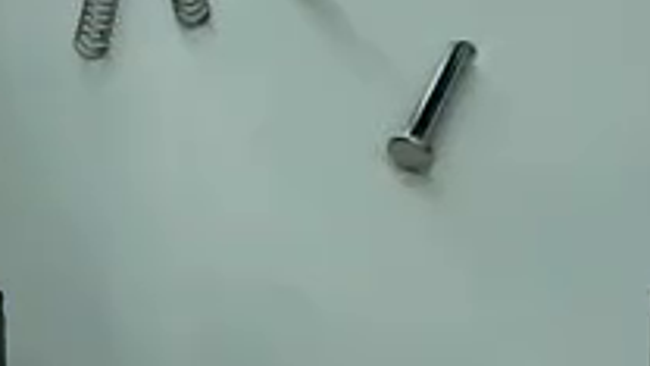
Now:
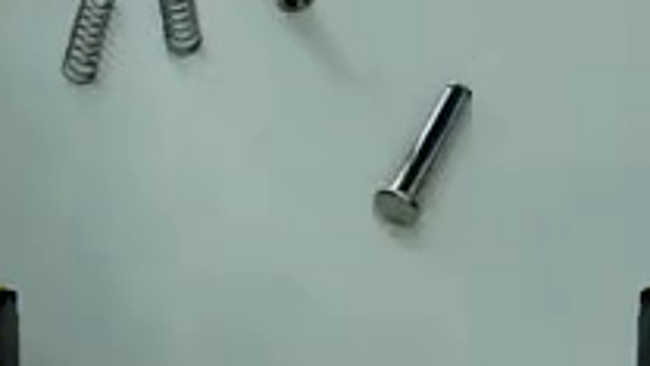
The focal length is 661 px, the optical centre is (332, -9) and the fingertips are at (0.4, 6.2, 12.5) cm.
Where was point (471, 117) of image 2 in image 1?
[477, 72]
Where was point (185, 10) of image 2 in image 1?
out of view
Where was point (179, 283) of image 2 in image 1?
[179, 273]
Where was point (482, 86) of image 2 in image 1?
[484, 47]
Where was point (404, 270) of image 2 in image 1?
[413, 230]
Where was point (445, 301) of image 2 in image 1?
[454, 266]
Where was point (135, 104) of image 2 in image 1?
[142, 80]
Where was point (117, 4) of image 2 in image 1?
out of view
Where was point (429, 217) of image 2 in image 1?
[440, 169]
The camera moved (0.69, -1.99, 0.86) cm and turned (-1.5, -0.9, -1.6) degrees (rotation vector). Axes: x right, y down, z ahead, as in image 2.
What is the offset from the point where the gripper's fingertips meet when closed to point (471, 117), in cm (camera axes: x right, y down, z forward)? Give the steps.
Same point in image 1: (477, 72)
Lens distortion: small
With the camera's turn undone = (477, 72) rotated by (1.5, 0.9, 1.6) degrees = (485, 59)
Disparity in y = 59 - 117 = -58 px
Pixels from centre = 59 - (-9) = 68 px
Depth = (focal length · move down - pixels from centre · move ahead) / disparity = (661 · (-1.99) - 68 · 0.86) / (-58) = (-1315.39 - 58.48) / (-58) = -1373.87 / (-58) = 23.7 cm
Right of the camera = (x - centre x) · depth / focal length = (471 - 332) · 23.7 / 661 = 5.0 cm
Down from the camera = (y - centre y) · depth / focal length = (117 - (-9)) · 23.7 / 661 = 4.5 cm
From the fingertips = (right, down, depth) - fingertips = (5.0, 4.5, 23.7) - (0.4, 6.2, 12.5) = (4.6, -1.7, 11.2) cm
Between the fingers? no
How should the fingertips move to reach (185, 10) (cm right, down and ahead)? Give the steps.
Same point in image 1: out of view, so can't triangulate
Depth by eye ≈ 28.9 cm
Right of the camera = (x - centre x) · depth / focal length = (185 - 332) · 28.9 / 661 = -6.4 cm
Down from the camera = (y - centre y) · depth / focal length = (10 - (-9)) · 28.9 / 661 = 0.8 cm
From the fingertips = (right, down, depth) - fingertips = (-6.4, 0.8, 28.9) - (0.4, 6.2, 12.5) = (-6.8, -5.4, 16.4) cm
Between the fingers? no
